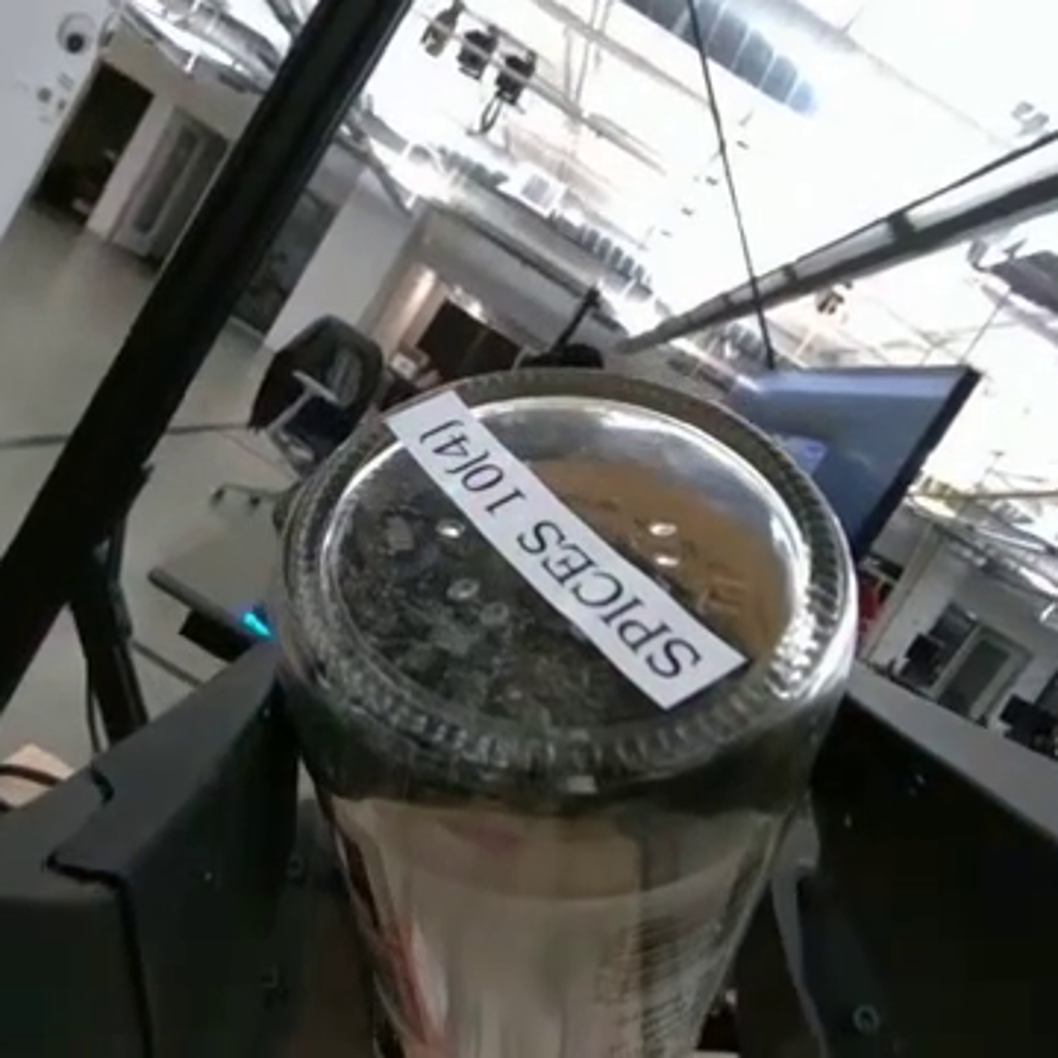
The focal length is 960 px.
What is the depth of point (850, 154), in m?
4.277
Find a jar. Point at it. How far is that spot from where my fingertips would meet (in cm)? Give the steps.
Where the fingertips would meet: at (560, 700), depth ~ 10.9 cm
Jar: at (562, 589), depth ~ 8.5 cm
Forward = object depth - fingertip depth = 8.5 - 10.9 = -2.4 cm
Right of the fingertips ~ -0.2 cm
Down from the fingertips ~ -1.4 cm
Straight-line distance = sqrt(forward**2 + right**2 + down**2) = sqrt((-2.4)**2 + (-0.2)**2 + (-1.4)**2) = 2.8 cm
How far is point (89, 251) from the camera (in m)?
5.975
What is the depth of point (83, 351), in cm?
526.3
